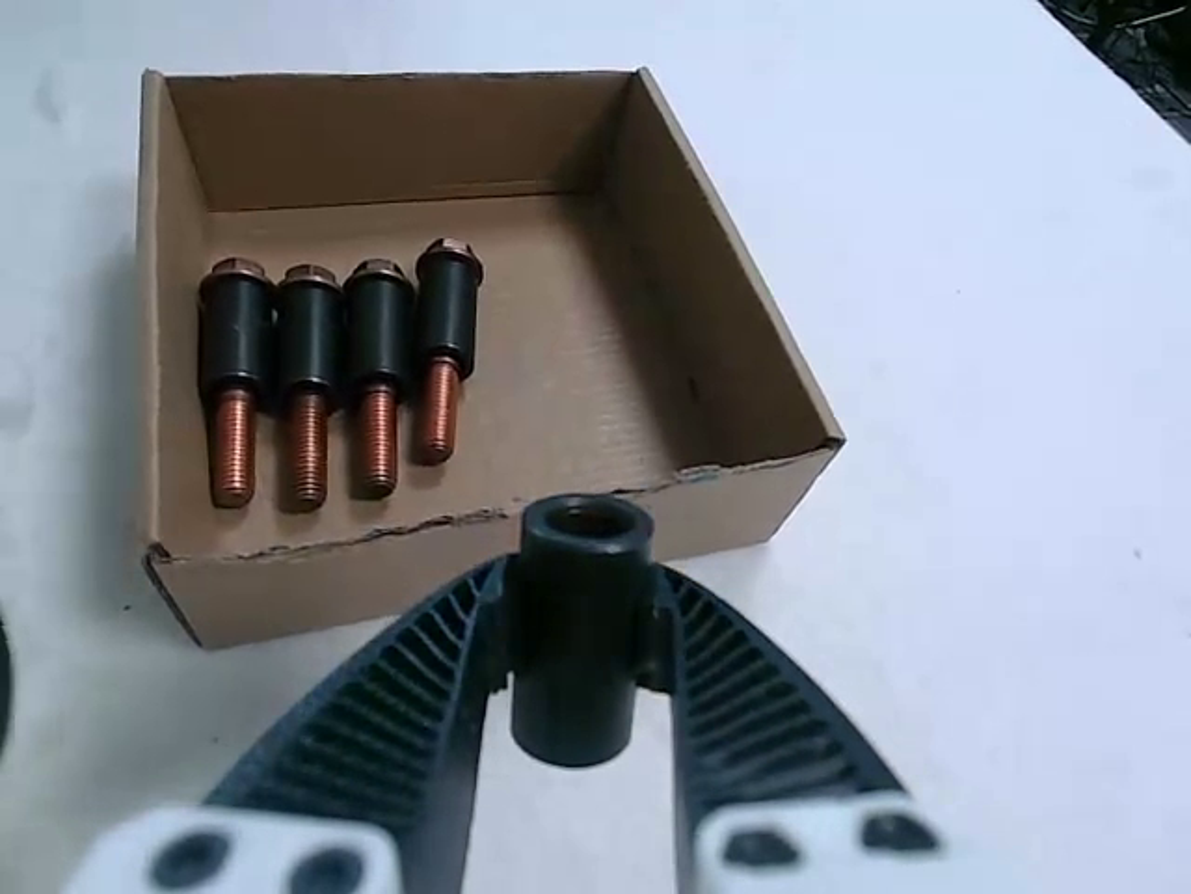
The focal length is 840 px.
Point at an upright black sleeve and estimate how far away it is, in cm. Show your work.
Location: (581, 645)
Edge pixels: (585, 496), (585, 766)
Size in pixels = 766 - 496 = 270 px
Real size: about 4.2 cm
Depth = focal length * real size / size in pixels = 840 * 4.2 / 270 = 13.1 cm
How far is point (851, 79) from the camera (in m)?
0.385
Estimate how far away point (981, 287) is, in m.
0.317
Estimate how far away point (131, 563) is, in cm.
20.4
